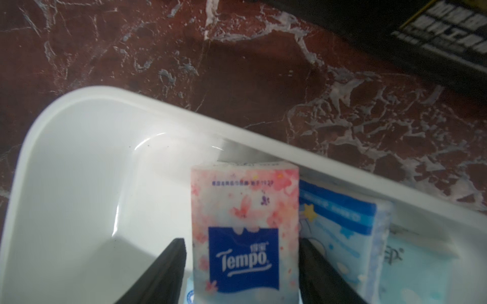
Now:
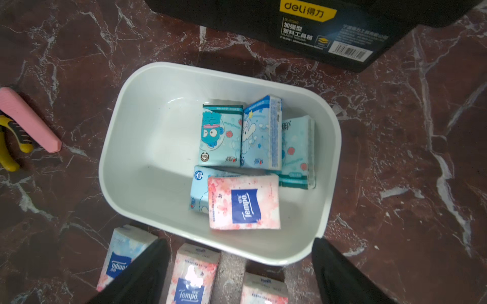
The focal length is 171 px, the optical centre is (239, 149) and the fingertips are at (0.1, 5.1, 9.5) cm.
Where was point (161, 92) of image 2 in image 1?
[123, 131]
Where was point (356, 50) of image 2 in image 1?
out of view
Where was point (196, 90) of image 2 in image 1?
[192, 128]
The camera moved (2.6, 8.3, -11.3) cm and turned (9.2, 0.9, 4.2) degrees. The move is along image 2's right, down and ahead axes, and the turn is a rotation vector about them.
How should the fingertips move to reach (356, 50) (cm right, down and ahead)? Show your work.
Same point in image 1: out of view, so can't triangulate
Depth ≈ 19.0 cm
Right of the camera ≈ 13.1 cm
Down from the camera ≈ -10.3 cm
From the fingertips = (right, down, depth) - fingertips = (13.1, -10.3, 19.0) - (0.1, 5.1, 9.5) = (13.0, -15.4, 9.5) cm
Between the fingers? no
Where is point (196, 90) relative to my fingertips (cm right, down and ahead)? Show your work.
Same point in image 1: (192, 128)
Lens distortion: small
Corrected for the turn = (192, 128) rotated by (-9.2, -0.9, -4.2) degrees = (189, 159)
Disparity in y = 159 - 90 = 69 px
Pixels from centre = 159 - 149 = 10 px
Depth = (focal length · move down - pixels from centre · move ahead) / disparity = (171 · 8.3 - 10 · (-11.3)) / 69 = (1419.3 - (-113)) / 69 = 1532.3 / 69 = 22.2 cm
Right of the camera ≈ -5.6 cm
Down from the camera ≈ -7.1 cm
From the fingertips = (right, down, depth) - fingertips = (-5.6, -7.1, 22.2) - (0.1, 5.1, 9.5) = (-5.7, -12.2, 12.7) cm
Between the fingers? no
